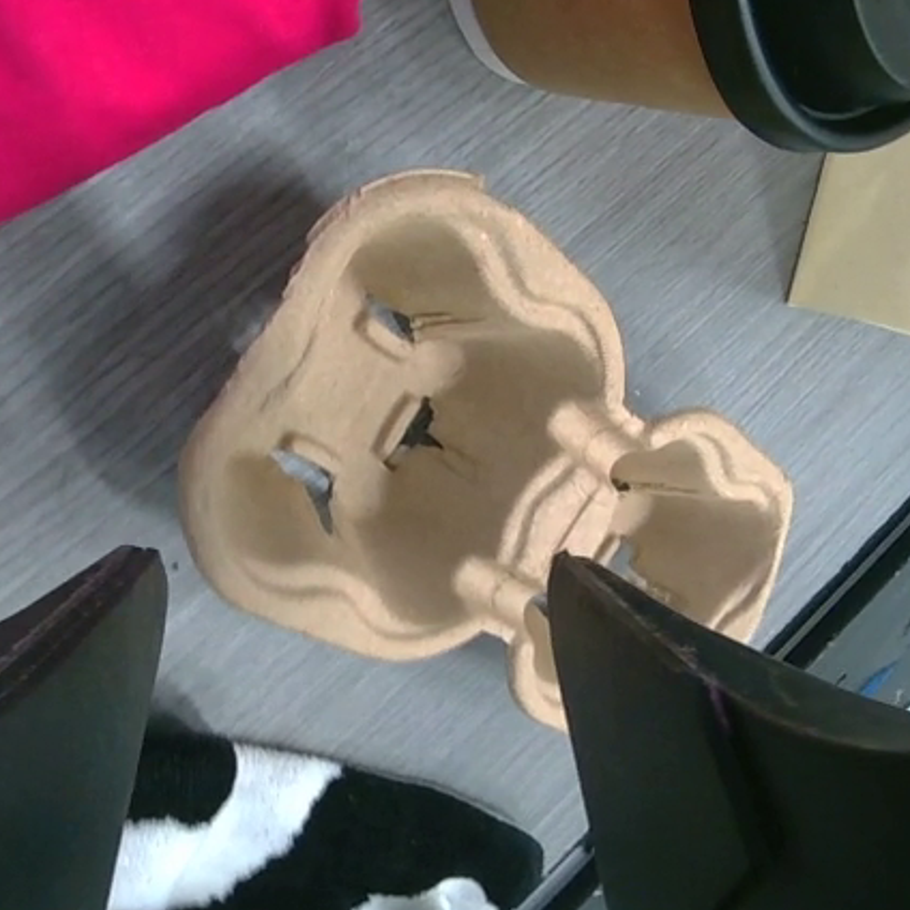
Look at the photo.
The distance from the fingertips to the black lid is 11.5 centimeters.
